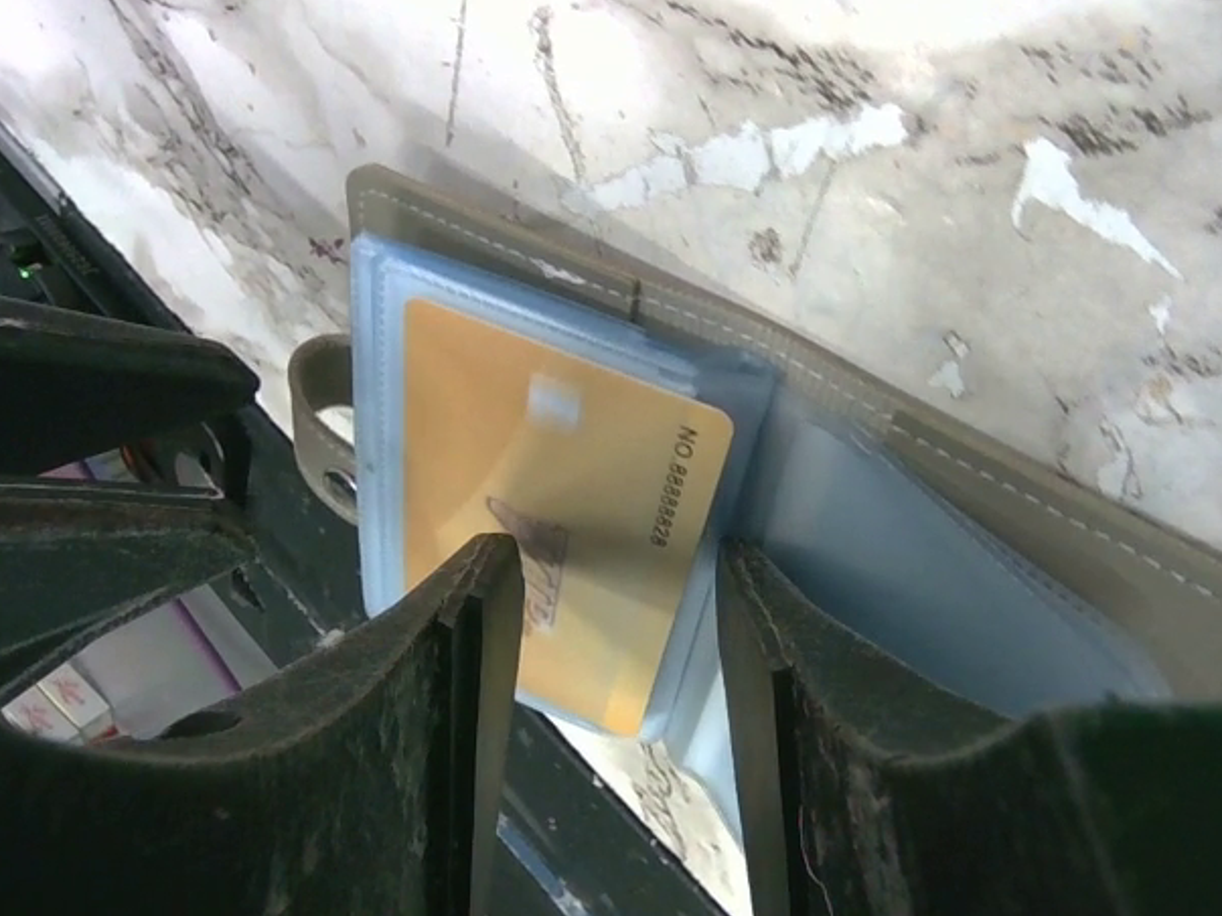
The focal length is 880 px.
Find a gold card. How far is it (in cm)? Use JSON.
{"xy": [562, 456], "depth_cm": 14.1}
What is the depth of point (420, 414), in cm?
14.7
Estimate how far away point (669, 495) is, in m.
0.140
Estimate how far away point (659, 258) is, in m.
0.137
